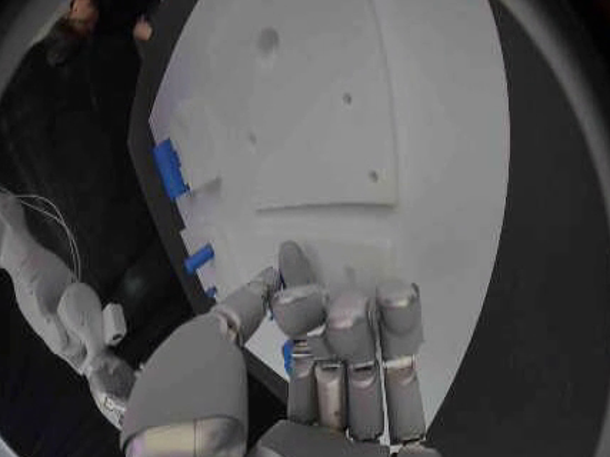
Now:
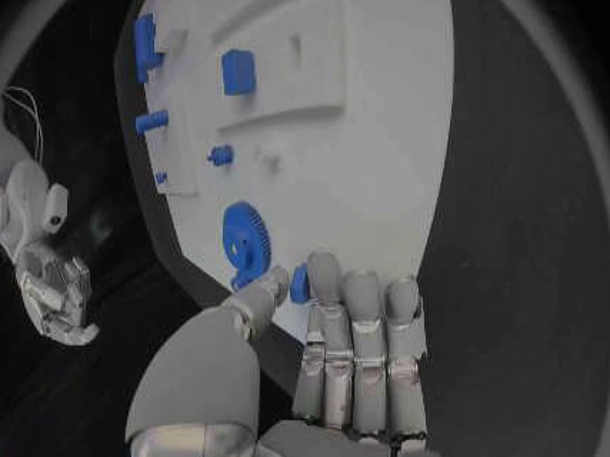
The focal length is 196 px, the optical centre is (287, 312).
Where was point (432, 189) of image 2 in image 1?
[446, 381]
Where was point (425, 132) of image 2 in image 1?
[446, 354]
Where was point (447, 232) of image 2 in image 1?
[456, 394]
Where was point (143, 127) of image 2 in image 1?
[193, 266]
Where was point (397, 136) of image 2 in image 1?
[427, 352]
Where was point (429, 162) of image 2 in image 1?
[446, 369]
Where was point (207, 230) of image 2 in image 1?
[263, 337]
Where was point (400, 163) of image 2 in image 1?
[427, 365]
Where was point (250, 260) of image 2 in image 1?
hidden
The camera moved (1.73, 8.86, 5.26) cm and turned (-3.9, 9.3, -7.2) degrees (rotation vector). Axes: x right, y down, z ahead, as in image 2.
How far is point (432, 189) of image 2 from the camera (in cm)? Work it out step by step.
In image 1: (446, 381)
Lens distortion: too large to triangulate
Depth ≈ 6.9 cm
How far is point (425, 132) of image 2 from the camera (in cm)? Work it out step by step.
In image 1: (446, 354)
Lens distortion: too large to triangulate
Depth ≈ 5.9 cm
